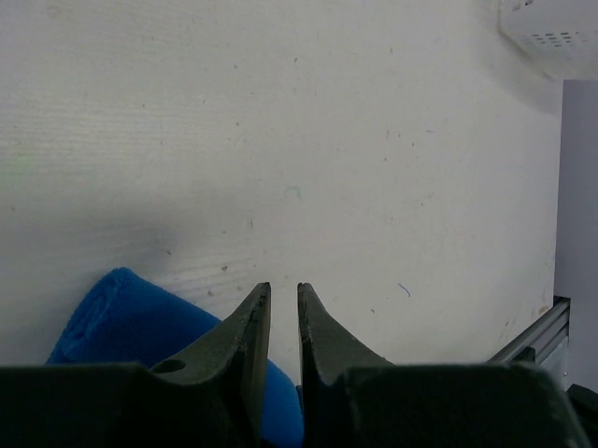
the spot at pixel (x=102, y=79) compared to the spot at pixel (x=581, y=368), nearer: The spot at pixel (x=102, y=79).
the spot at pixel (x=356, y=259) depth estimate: 27.6 cm.
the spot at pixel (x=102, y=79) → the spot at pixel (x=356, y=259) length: 19.5 cm.
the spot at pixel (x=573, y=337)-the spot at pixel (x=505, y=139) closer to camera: The spot at pixel (x=505, y=139).
